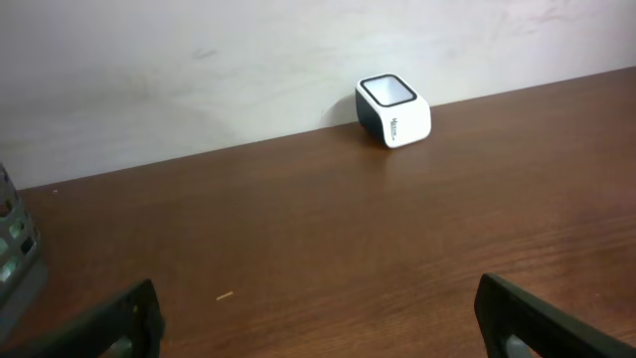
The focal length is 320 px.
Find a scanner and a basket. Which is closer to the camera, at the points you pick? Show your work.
Scanner: at (394, 109), depth ≈ 51.2 cm
Basket: at (15, 253), depth ≈ 32.3 cm
Compare the depths: 32.3 < 51.2
Closer to the camera: basket
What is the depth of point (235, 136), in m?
0.62
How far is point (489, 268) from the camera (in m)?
0.30
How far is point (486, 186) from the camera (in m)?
0.42
